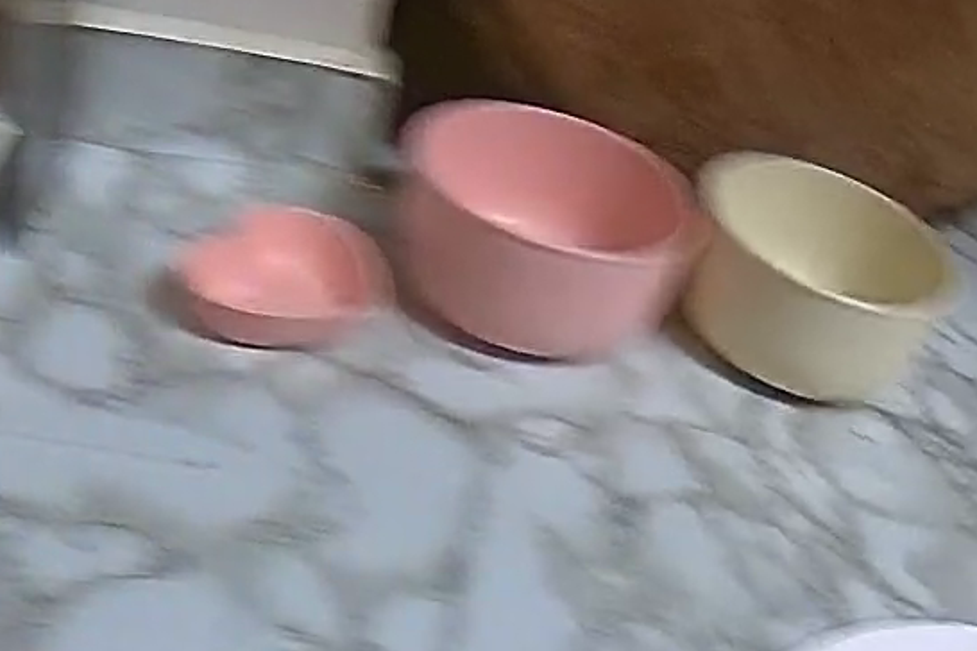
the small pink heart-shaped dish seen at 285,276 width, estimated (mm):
78
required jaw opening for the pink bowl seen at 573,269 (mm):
108
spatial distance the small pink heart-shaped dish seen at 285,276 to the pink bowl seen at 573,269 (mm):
111
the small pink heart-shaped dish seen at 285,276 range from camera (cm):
50.6
